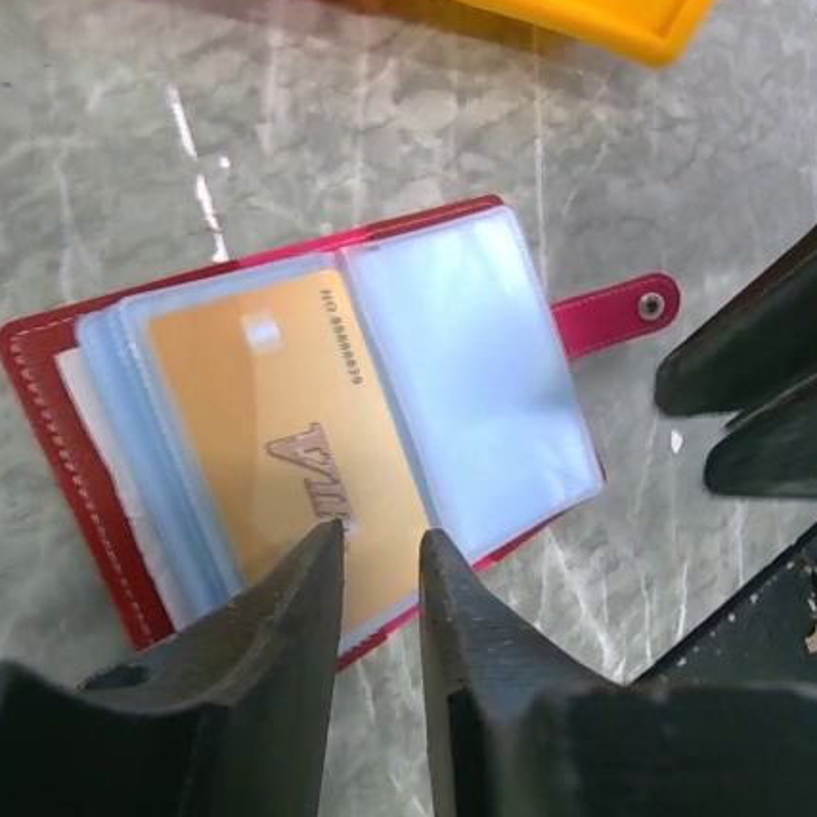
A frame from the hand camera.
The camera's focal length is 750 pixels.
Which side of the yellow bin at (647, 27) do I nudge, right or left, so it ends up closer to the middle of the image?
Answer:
right
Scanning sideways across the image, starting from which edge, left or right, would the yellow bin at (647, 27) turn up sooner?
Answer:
right
